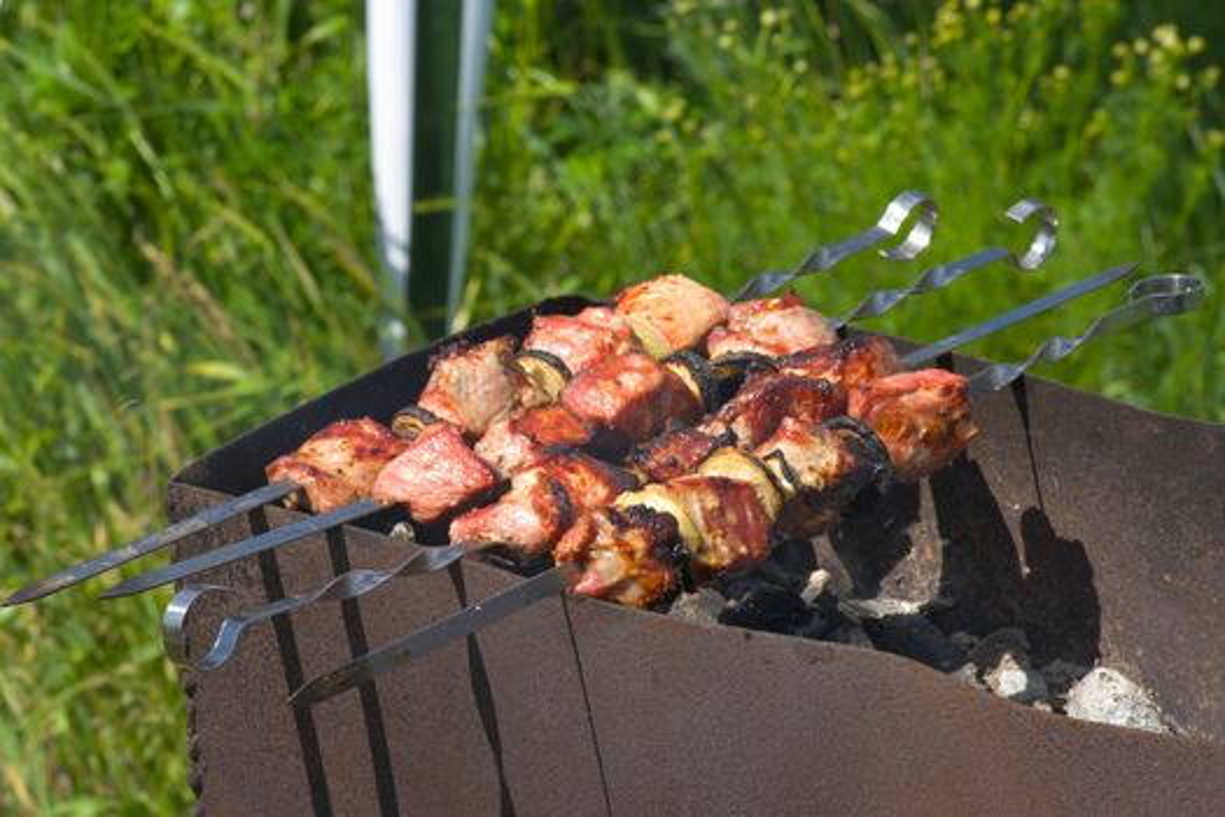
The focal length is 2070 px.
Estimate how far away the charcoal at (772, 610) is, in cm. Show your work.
Opposite edges: (728, 602), (814, 613)
Physical size: about 9.2 cm
Size in the image = sqrt((814 - 728)^2 + (613 - 602)^2) = 87 px
Distance = focal length * physical size / size in the image = 2070 * 9.2 / 87 = 218.9 cm
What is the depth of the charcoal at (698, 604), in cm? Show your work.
Opposite edges: (675, 600), (724, 611)
Physical size: about 5.1 cm
Size in the image = sqrt((724 - 675)^2 + (611 - 600)^2) = 50 px
Distance = focal length * physical size / size in the image = 2070 * 5.1 / 50 = 211.1 cm
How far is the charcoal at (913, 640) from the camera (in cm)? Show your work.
Opposite edges: (862, 620), (965, 655)
Physical size: about 11.9 cm
Size in the image = sqrt((965 - 862)^2 + (655 - 620)^2) = 109 px
Distance = focal length * physical size / size in the image = 2070 * 11.9 / 109 = 226.0 cm
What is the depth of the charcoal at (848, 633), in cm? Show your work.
Opposite edges: (827, 636), (874, 644)
Physical size: about 5.0 cm
Size in the image = sqrt((874 - 827)^2 + (644 - 636)^2) = 48 px
Distance = focal length * physical size / size in the image = 2070 * 5.0 / 48 = 215.6 cm
